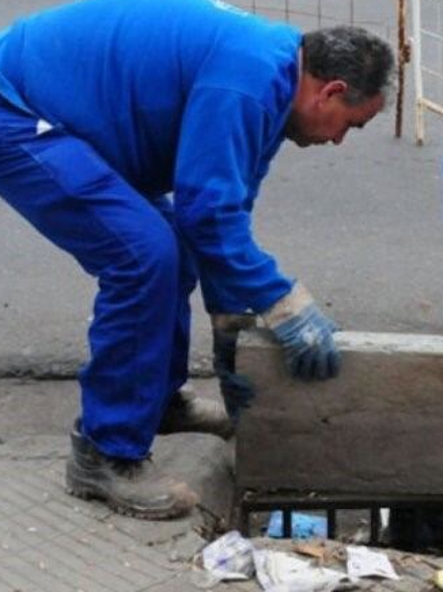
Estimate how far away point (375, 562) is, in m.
3.961
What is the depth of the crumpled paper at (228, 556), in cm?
394.7
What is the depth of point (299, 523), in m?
4.781
